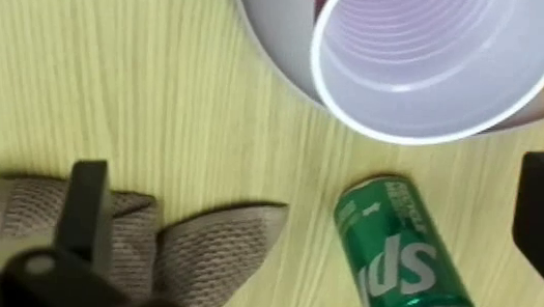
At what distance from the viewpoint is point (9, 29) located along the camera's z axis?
380mm

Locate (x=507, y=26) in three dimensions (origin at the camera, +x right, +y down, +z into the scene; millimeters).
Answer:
(92, -51, 313)

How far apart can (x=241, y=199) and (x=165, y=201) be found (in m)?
0.049

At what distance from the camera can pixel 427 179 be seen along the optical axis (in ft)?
1.632

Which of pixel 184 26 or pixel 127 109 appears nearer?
pixel 184 26

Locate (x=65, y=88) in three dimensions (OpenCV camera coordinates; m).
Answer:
(-0.115, -0.036, 0.410)

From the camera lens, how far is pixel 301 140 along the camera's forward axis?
461 millimetres

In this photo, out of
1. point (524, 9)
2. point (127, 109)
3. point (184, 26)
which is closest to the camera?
point (524, 9)

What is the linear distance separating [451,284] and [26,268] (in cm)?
34.3

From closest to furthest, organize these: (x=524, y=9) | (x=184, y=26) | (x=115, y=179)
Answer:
(x=524, y=9) → (x=184, y=26) → (x=115, y=179)

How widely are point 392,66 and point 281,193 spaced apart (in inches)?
6.74

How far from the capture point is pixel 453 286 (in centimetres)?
42.3

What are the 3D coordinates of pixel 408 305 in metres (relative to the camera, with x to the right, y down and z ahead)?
(0.070, 0.078, 0.414)

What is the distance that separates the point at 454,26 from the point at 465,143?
0.516 feet

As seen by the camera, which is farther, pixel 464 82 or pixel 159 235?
pixel 159 235

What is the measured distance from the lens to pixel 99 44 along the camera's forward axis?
1.298 ft

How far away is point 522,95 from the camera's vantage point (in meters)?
0.301

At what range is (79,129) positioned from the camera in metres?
0.429

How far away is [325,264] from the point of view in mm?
537

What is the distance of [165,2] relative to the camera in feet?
1.265

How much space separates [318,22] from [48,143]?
0.738 ft

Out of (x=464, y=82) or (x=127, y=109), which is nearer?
(x=464, y=82)

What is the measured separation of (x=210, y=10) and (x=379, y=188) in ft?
0.518
